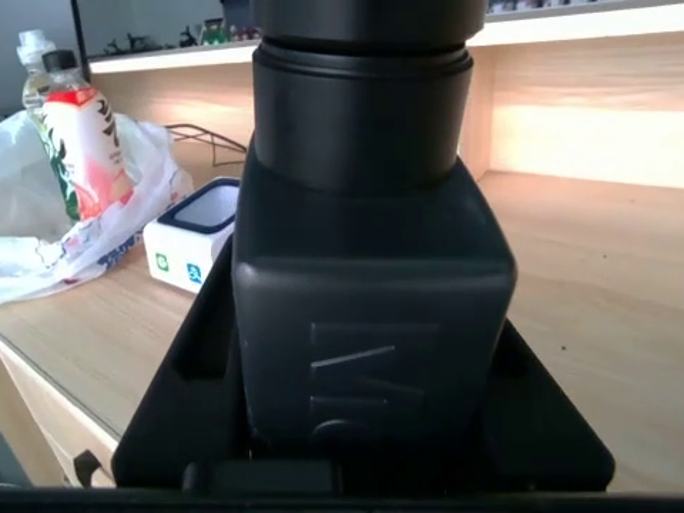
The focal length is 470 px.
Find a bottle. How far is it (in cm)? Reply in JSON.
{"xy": [83, 150], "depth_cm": 47.9}
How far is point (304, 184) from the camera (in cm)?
7.0
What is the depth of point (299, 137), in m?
0.066
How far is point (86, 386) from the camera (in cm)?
37.0
